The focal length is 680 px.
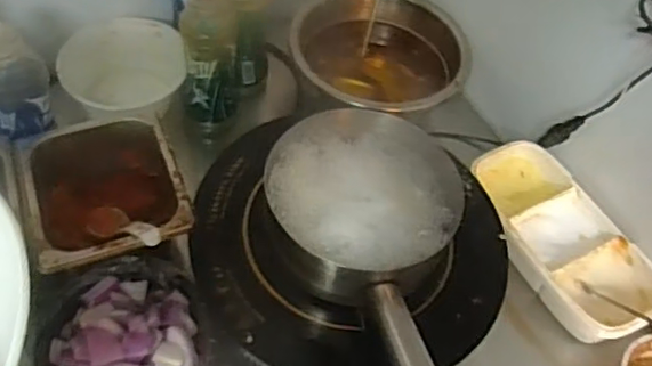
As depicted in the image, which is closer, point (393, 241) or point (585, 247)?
point (393, 241)

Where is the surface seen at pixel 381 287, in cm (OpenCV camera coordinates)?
(4.6, 8.9, 60.8)

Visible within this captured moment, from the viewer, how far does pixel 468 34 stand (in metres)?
0.901

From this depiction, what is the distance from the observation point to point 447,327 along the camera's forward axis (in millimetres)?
669

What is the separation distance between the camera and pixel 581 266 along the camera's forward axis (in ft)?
2.603

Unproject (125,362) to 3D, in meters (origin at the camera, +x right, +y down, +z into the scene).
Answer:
(-0.193, 0.170, 0.655)

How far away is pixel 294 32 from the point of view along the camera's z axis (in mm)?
876

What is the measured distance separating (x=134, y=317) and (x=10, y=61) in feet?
0.944

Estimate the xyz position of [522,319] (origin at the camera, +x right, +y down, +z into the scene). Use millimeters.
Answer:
(214, 148, 792)

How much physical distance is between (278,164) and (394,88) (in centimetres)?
32.8

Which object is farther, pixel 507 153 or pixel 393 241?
pixel 507 153

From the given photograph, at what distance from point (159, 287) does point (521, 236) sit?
0.399 m

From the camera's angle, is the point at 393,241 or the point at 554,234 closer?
the point at 393,241

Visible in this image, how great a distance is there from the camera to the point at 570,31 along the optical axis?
756 mm

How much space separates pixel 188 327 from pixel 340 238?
0.605 feet

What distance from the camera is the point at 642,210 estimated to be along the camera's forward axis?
76.9 cm

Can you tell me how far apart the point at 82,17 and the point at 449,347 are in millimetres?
608

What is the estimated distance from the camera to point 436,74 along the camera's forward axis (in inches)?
37.28

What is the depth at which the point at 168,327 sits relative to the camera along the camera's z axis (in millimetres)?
675

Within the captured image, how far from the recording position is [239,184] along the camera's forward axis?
2.371 feet

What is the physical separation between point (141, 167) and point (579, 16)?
1.700ft
